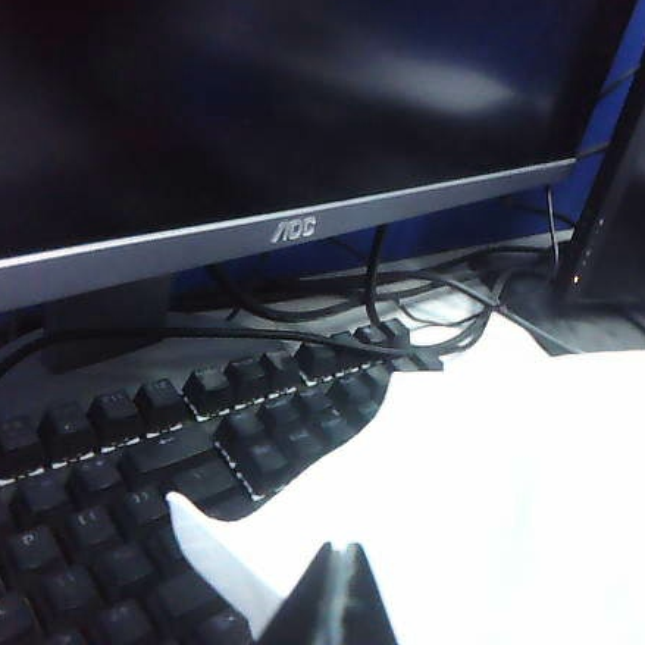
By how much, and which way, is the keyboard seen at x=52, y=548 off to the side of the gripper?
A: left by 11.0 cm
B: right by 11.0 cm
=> A
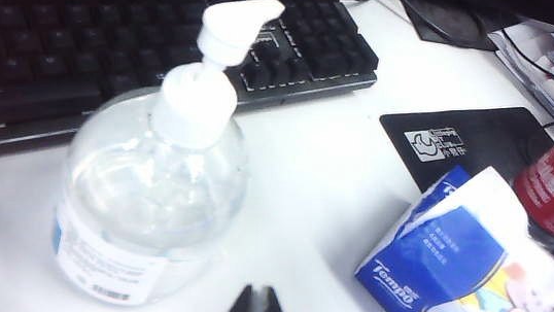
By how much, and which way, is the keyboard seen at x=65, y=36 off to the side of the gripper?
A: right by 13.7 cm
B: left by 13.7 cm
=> B
